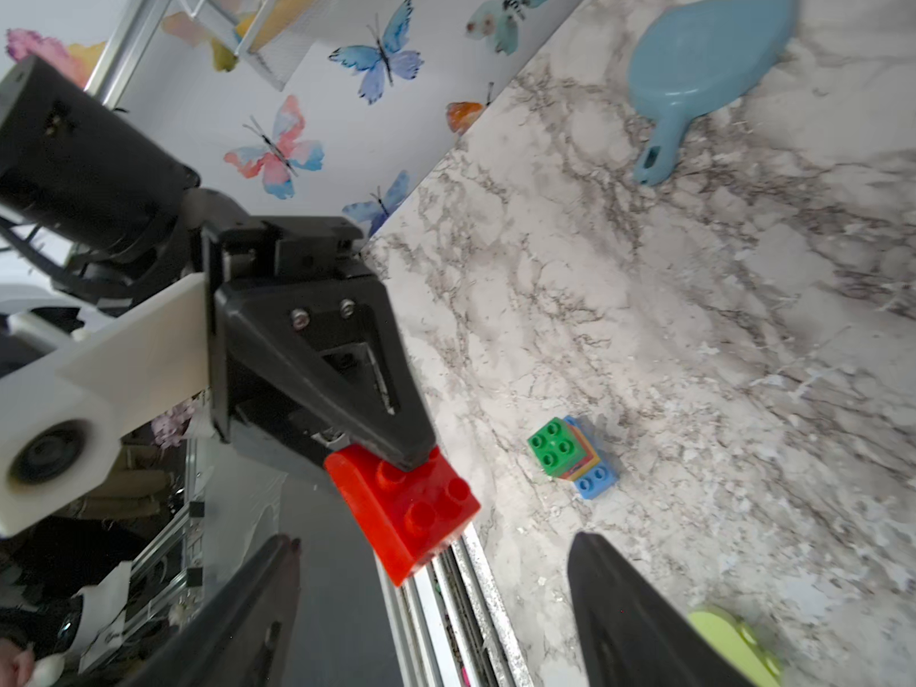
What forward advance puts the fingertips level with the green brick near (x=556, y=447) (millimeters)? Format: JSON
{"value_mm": 176}

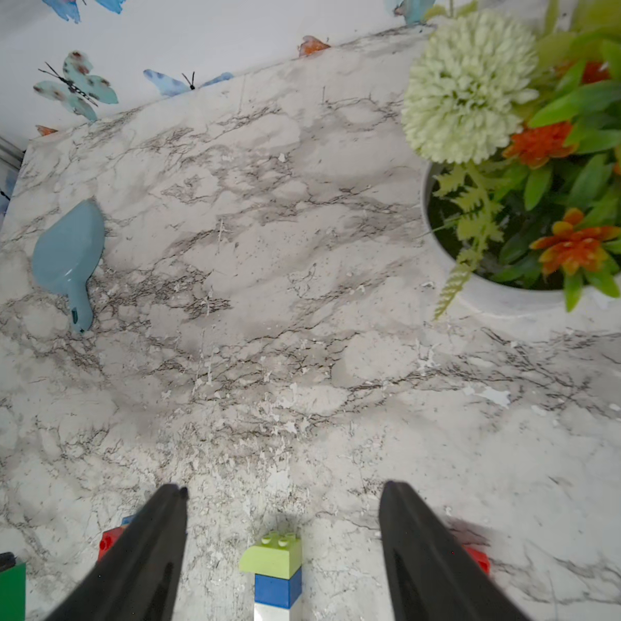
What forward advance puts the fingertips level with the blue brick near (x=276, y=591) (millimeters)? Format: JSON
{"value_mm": 94}

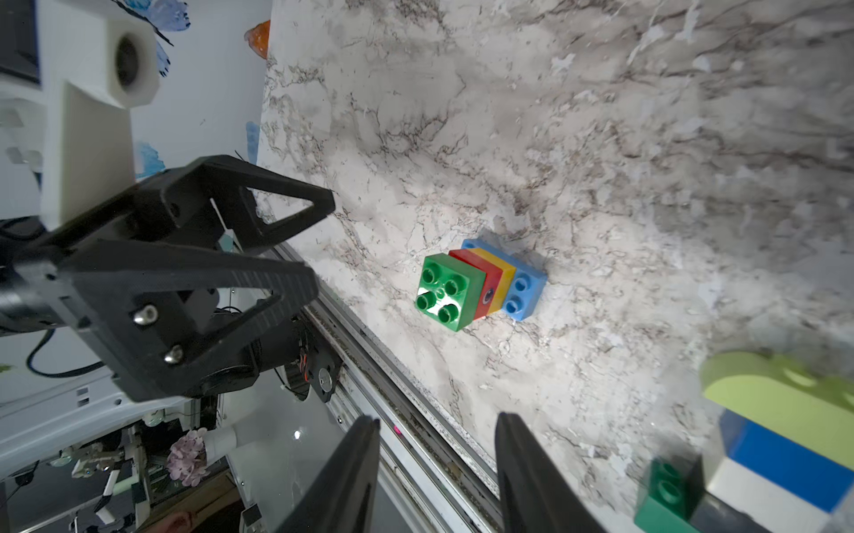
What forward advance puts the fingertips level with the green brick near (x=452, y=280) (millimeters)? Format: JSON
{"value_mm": 81}

